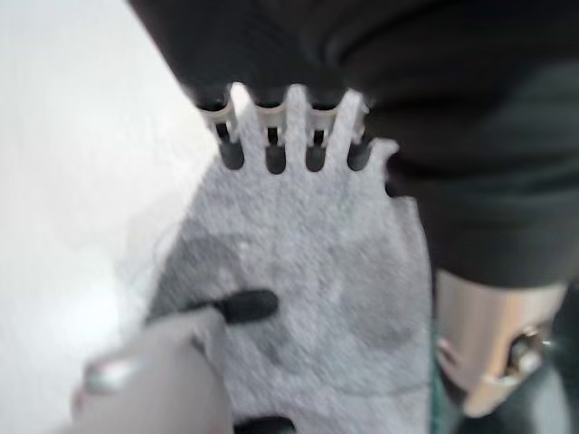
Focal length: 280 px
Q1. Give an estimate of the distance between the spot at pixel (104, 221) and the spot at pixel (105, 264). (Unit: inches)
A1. 3.6

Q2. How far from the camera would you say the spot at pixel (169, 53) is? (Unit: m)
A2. 0.074

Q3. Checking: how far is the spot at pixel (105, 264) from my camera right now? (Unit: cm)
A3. 58.6

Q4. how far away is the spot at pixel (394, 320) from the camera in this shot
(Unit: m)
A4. 0.672

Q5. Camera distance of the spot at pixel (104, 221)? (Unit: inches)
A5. 23.4

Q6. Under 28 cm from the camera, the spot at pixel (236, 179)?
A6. no

